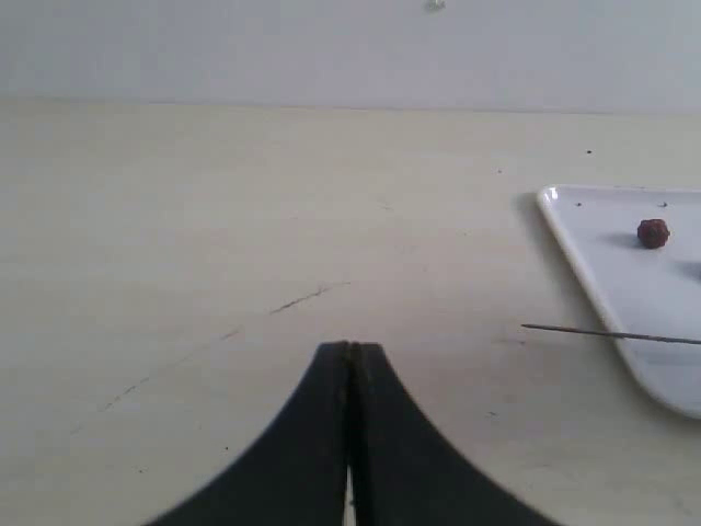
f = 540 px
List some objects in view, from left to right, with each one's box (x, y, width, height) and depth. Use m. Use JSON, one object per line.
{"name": "white tray", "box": [538, 185, 163, 234], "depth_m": 0.409}
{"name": "dark red berry", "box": [637, 219, 33, 30], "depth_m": 0.447}

